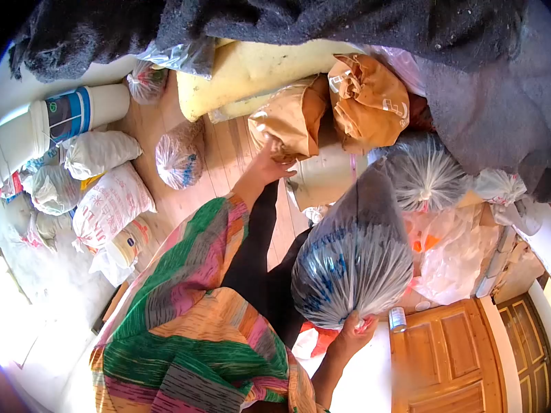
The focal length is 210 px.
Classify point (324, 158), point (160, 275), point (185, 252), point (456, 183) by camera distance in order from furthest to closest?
point (324, 158) → point (456, 183) → point (185, 252) → point (160, 275)

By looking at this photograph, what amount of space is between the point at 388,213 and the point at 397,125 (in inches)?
8.66

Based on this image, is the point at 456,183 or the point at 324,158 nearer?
the point at 456,183

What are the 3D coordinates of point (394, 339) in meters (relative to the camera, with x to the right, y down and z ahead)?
(0.832, 0.961, 1.108)

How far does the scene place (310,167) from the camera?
2.127 feet

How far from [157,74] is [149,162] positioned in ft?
1.95

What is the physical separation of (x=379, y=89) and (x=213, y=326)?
474 mm

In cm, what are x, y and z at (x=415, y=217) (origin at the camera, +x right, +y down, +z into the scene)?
(64.0, 4.9, 81.8)

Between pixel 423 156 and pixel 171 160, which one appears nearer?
pixel 423 156

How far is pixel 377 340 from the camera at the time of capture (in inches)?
49.56

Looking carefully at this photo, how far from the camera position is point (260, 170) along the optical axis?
1.577 feet

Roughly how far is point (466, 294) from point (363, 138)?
107.5 centimetres

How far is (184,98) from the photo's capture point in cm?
54.9

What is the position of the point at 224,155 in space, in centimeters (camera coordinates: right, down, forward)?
(-26.7, -25.9, 104.9)

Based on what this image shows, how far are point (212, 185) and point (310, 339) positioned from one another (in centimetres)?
114.0

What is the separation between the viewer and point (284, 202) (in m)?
1.11

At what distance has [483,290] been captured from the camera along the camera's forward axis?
3.108ft

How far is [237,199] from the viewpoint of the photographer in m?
0.41

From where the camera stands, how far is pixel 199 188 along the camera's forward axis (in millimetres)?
1216

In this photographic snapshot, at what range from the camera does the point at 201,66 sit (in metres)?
0.46

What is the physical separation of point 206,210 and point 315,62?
0.43m

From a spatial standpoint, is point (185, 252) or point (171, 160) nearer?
point (185, 252)

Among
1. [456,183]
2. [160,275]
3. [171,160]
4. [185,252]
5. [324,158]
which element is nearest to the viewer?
[160,275]
